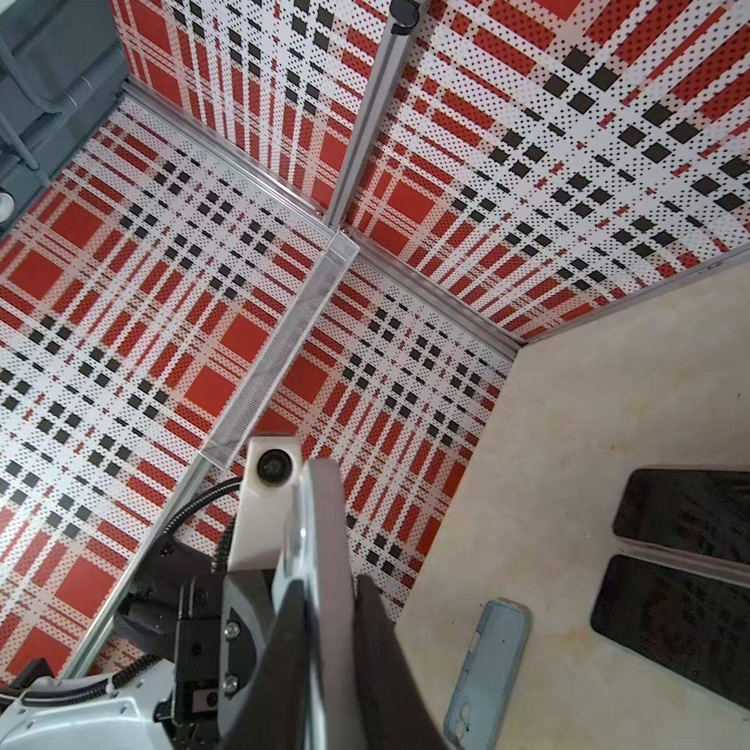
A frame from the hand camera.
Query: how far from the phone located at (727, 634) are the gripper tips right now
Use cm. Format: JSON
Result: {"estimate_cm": 36.3}
